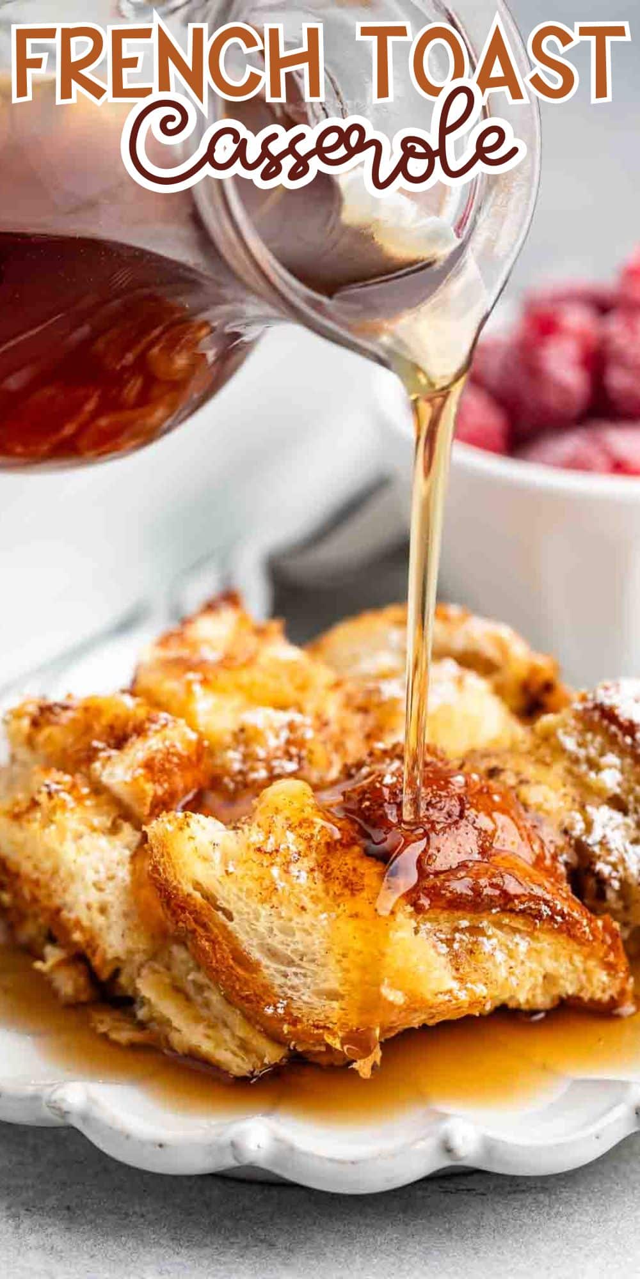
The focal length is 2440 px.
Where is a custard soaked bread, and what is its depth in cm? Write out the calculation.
Pixel: (379, 909)
Edges: (156, 886), (617, 932)
Size in pixels = √((617 − 156)² + (932 − 886)²) = 463 px
Physical size ≈ 8.0 cm
Depth = focal length × physical size ÷ size in pixels = 2440 × 8.0 ÷ 463 = 42.2 cm
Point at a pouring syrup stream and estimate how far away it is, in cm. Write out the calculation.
Pixel: (425, 573)
Edges: (409, 822), (436, 392)
Size in pixels = √((436 − 409)² + (822 − 392)²) = 431 px
Physical size ≈ 7.4 cm
Depth = focal length × physical size ÷ size in pixels = 2440 × 7.4 ÷ 431 = 41.9 cm
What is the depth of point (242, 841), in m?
0.42
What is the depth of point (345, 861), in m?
0.42
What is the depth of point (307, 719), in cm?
47.8
